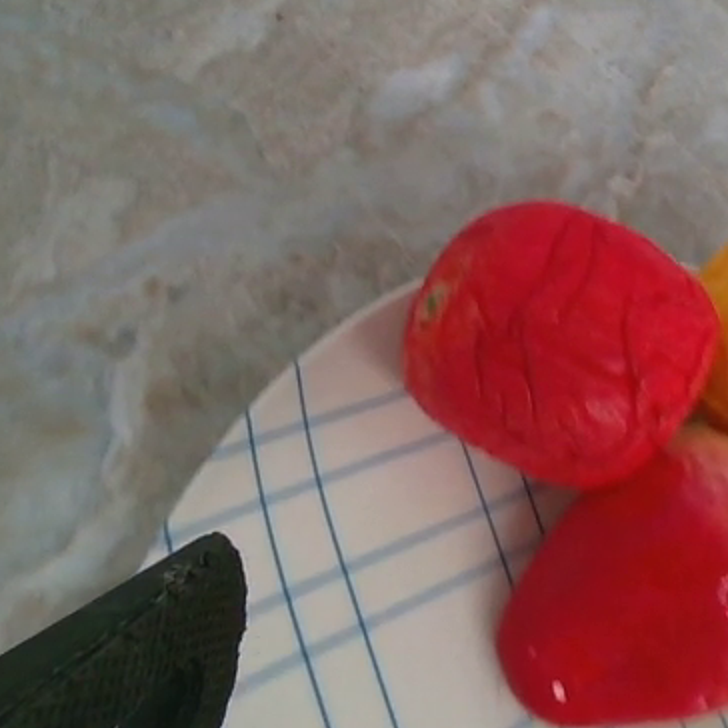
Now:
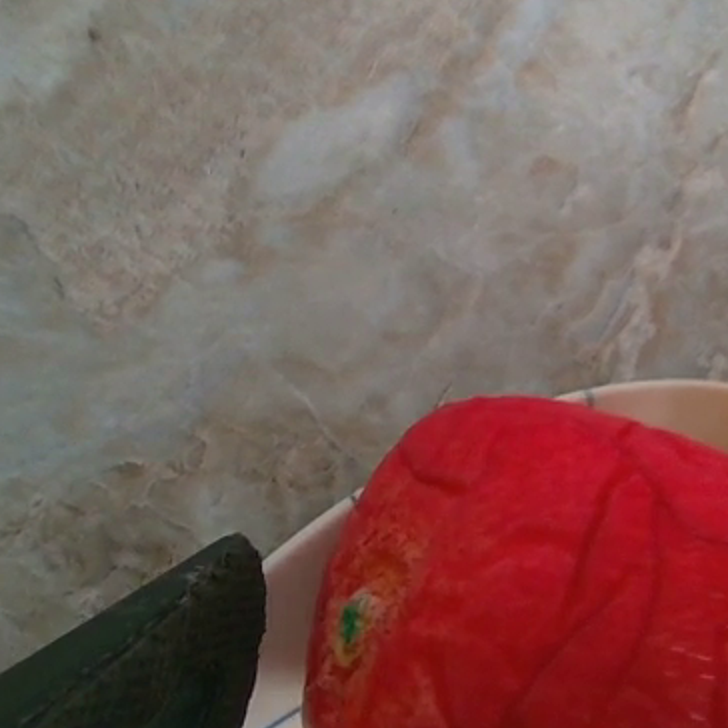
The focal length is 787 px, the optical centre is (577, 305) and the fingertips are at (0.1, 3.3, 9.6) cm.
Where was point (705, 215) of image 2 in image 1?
[660, 161]
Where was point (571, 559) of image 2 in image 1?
[547, 250]
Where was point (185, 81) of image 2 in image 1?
[328, 45]
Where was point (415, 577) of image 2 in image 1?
[468, 266]
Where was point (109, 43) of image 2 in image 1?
[286, 21]
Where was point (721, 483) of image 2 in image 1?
[631, 235]
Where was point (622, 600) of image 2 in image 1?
[573, 270]
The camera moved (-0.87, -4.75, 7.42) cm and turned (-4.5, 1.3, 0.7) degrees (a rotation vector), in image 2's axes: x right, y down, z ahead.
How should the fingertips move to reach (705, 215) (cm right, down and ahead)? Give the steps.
Match in image 1: (660, 161)
Lens distortion: small
Without the rotation = (660, 161) rotated by (4.5, -1.3, -0.7) degrees = (641, 96)
Shift in y = 96 - 215 = -119 px
Pixels from centre = 96 - 305 = -209 px
Depth = (focal length · move down - pixels from centre · move ahead) / shift = (787 · (-4.75) - (-209) · 7.42) / (-119) = (-3738.25 - (-1550.78)) / (-119) = -2187.47 / (-119) = 18.4 cm
Right of the camera = (x - centre x) · depth / focal length = (705 - 577) · 18.4 / 787 = 3.0 cm
Down from the camera = (y - centre y) · depth / focal length = (215 - 305) · 18.4 / 787 = -2.1 cm
From the fingertips = (right, down, depth) - fingertips = (3.0, -2.1, 18.4) - (0.1, 3.3, 9.6) = (2.9, -5.4, 8.8) cm
Between the fingers? no
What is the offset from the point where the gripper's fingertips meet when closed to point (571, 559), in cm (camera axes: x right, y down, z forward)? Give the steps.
Match in image 1: (547, 250)
Lens distortion: small
Without the rotation = (547, 250) rotated by (4.5, -1.3, -0.7) degrees = (528, 188)
Shift in y = 188 - 559 = -371 px
Pixels from centre = 188 - 305 = -117 px
Depth = (focal length · move down - pixels from centre · move ahead) / shift = (787 · (-4.75) - (-117) · 7.42) / (-371) = (-3738.25 - (-868.14)) / (-371) = -2870.11 / (-371) = 7.7 cm
Right of the camera = (x - centre x) · depth / focal length = (571 - 577) · 7.7 / 787 = -0.1 cm
Down from the camera = (y - centre y) · depth / focal length = (559 - 305) · 7.7 / 787 = 2.5 cm
From the fingertips = (right, down, depth) - fingertips = (-0.1, 2.5, 7.7) - (0.1, 3.3, 9.6) = (-0.2, -0.8, -1.9) cm
Between the fingers? maybe
